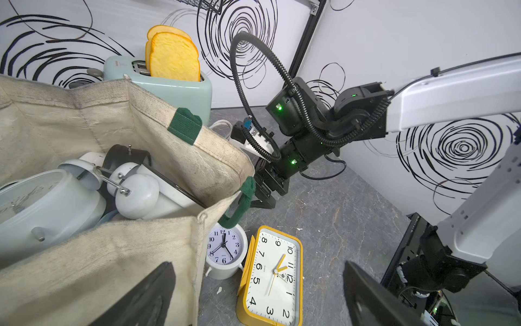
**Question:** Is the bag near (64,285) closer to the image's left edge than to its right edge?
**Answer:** Yes.

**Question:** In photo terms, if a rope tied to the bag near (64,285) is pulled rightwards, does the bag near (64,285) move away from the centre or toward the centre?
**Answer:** Toward the centre.

